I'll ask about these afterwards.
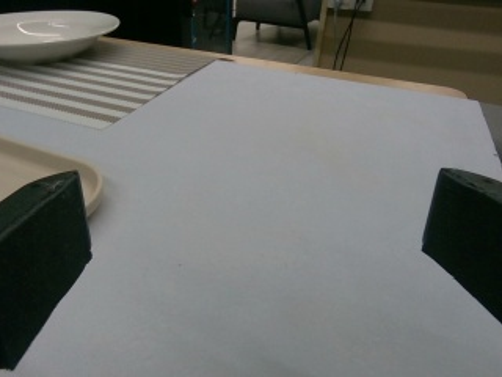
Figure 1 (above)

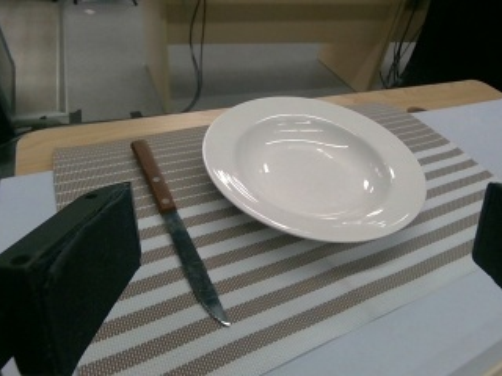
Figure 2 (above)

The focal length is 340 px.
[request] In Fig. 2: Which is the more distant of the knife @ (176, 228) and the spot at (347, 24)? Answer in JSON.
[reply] {"value": "spot at (347, 24)"}
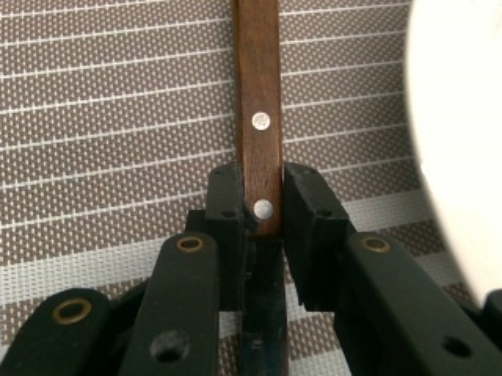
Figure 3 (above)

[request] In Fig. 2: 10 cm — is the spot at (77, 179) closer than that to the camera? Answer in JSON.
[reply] {"value": false}
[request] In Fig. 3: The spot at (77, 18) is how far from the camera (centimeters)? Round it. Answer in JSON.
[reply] {"value_cm": 12}
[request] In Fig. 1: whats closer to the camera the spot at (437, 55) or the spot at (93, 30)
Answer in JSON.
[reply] {"value": "spot at (93, 30)"}
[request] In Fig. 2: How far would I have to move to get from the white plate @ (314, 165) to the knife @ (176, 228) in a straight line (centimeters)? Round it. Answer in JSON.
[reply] {"value_cm": 16}
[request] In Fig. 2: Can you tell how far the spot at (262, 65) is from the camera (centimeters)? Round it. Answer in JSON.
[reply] {"value_cm": 216}
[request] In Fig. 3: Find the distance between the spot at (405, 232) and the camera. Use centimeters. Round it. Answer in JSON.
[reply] {"value_cm": 12}
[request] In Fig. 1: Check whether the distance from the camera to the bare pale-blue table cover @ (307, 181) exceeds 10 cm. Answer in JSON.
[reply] {"value": true}
